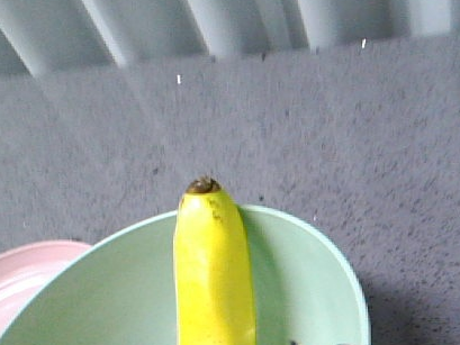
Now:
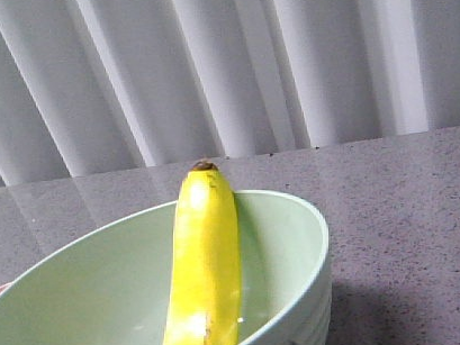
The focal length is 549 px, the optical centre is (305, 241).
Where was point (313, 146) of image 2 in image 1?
[312, 46]
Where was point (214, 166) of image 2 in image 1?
[214, 183]
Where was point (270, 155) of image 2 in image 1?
[262, 57]
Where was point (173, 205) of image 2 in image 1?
[168, 219]
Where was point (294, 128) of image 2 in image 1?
[289, 24]
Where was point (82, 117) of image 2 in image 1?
[33, 7]
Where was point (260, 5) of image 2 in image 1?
out of view
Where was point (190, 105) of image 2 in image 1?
out of view
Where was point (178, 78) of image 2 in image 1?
out of view
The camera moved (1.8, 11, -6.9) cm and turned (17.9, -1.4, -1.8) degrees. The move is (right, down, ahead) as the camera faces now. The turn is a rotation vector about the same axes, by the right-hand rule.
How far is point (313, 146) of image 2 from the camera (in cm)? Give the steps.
In image 1: (312, 46)
Lens distortion: small
Corrected for the turn = (312, 46) rotated by (-17.9, 1.4, 1.8) degrees = (328, 226)
Disparity in y = 226 - 146 = 80 px
Pixels from centre = 226 - 241 = -15 px
Depth = (focal length * move down - pixels from centre * move ahead) / disparity = (549 * 11 - (-15) * (-6.9)) / 80 = (6039 - 103.5) / 80 = 5935.5 / 80 = 74.2 cm
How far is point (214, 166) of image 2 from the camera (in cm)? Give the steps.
In image 1: (214, 183)
Lens distortion: small
Corrected for the turn = (214, 183) rotated by (-17.9, 1.4, 1.8) degrees = (226, 354)
Disparity in y = 354 - 166 = 188 px
Pixels from centre = 354 - 241 = 113 px
Depth = (focal length * move down - pixels from centre * move ahead) / disparity = (549 * 11 - 113 * (-6.9)) / 188 = (6039 - (-779.7)) / 188 = 6818.7 / 188 = 36.3 cm
